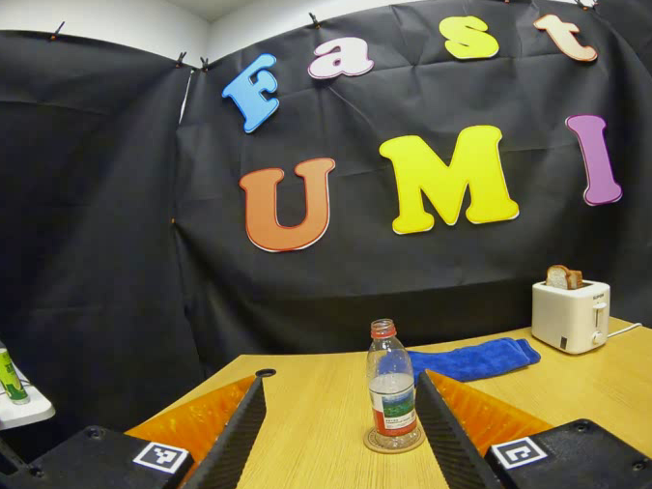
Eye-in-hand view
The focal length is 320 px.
Which of the round coaster at x=393, y=444 and the blue towel at x=476, y=358 is the camera farther from?
I think the blue towel.

Which of the white toaster at x=571, y=314 and the surface at x=167, y=401 is the camera farther from?
I think the surface at x=167, y=401.

Which of the surface at x=289, y=390 and the surface at x=298, y=82 is the camera farther from?
I think the surface at x=298, y=82.

Which of the surface at x=557, y=377 and the surface at x=180, y=182 is the camera farther from?
I think the surface at x=180, y=182.

